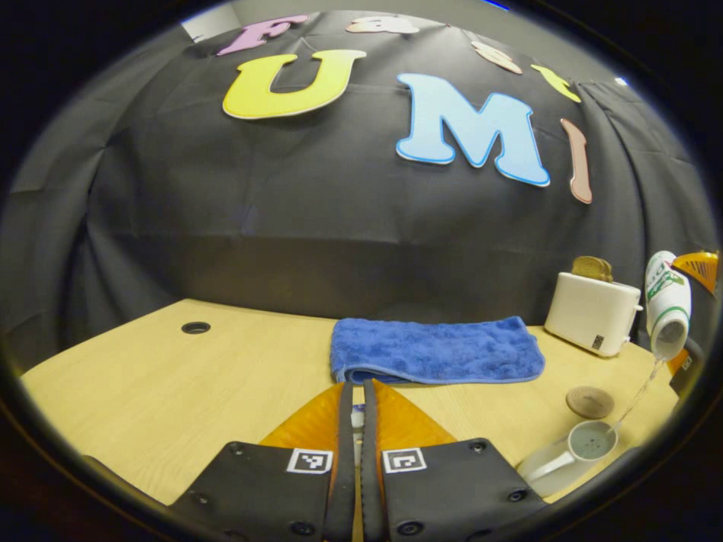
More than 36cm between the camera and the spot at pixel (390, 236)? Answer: yes
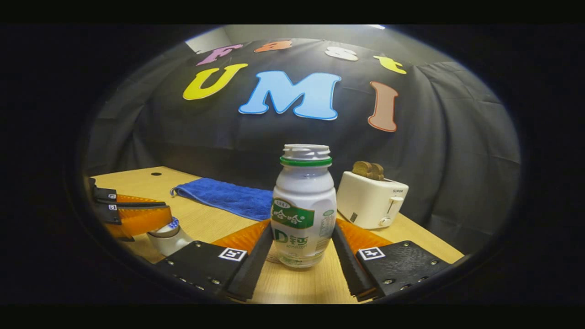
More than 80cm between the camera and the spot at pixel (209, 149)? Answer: no
